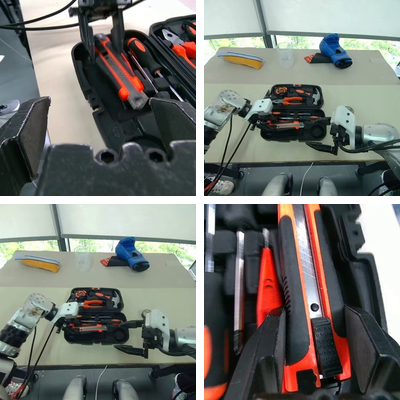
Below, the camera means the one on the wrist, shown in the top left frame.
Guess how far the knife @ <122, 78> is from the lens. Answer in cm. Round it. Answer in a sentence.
From the viewpoint of this photo, the knife @ <122, 78> is 22cm away.
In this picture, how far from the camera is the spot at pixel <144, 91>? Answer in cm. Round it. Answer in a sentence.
Measured from the camera, the spot at pixel <144, 91> is 22cm away.
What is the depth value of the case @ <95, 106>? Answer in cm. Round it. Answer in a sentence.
The case @ <95, 106> has a depth from the camera of 21cm.
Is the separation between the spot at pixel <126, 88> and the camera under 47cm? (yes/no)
Yes.
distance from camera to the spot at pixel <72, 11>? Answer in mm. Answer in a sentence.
The distance between the lens and the spot at pixel <72, 11> is 230mm.
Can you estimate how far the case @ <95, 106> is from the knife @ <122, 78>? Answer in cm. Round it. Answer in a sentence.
The real-world distance between the knife @ <122, 78> and the case @ <95, 106> is approximately 5cm.
